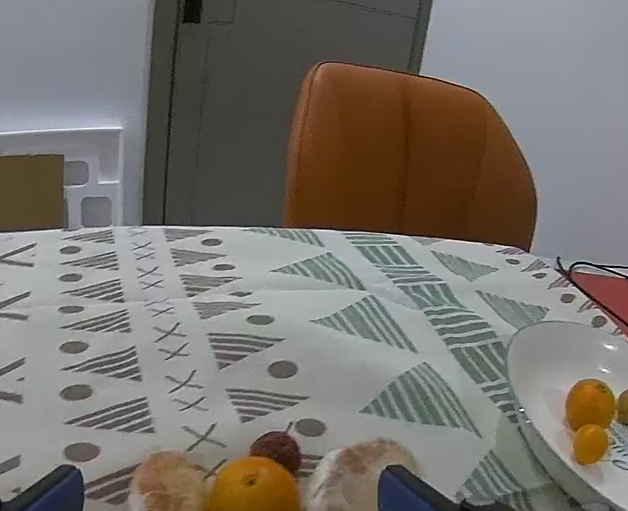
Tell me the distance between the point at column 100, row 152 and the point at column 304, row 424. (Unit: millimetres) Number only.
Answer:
1467
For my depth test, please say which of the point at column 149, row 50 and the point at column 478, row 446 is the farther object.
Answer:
point at column 149, row 50
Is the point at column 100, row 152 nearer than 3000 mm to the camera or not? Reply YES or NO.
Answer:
YES
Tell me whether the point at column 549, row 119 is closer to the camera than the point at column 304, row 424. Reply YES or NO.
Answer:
NO
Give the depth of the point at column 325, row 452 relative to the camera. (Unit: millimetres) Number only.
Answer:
271
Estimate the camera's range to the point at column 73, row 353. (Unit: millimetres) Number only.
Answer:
298
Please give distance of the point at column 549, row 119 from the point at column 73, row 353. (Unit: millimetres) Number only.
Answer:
1244
